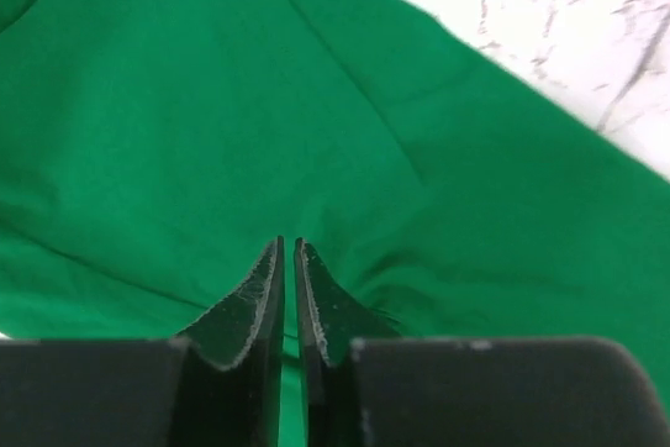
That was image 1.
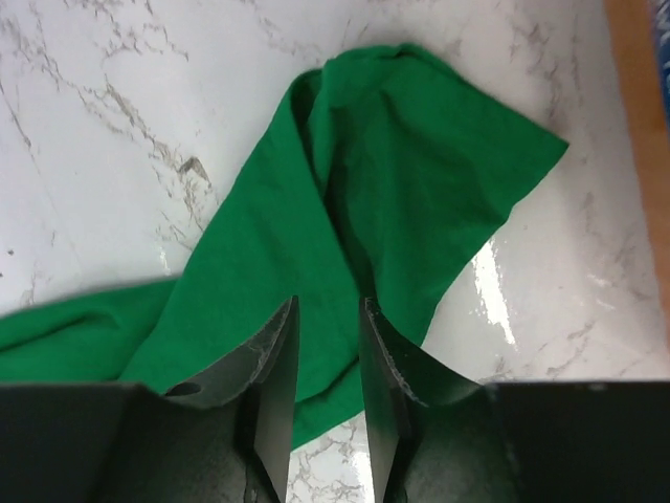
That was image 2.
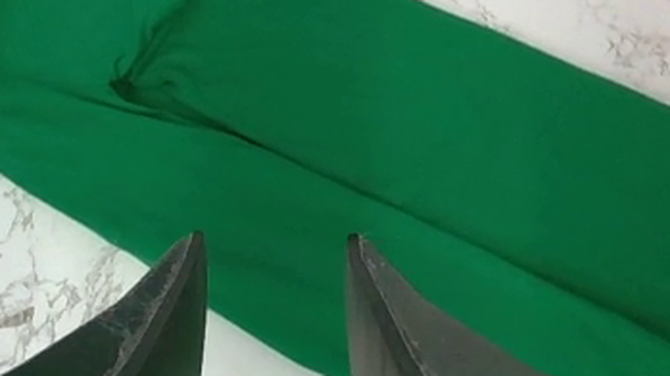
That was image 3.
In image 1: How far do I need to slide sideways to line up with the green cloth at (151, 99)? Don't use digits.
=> left: six centimetres
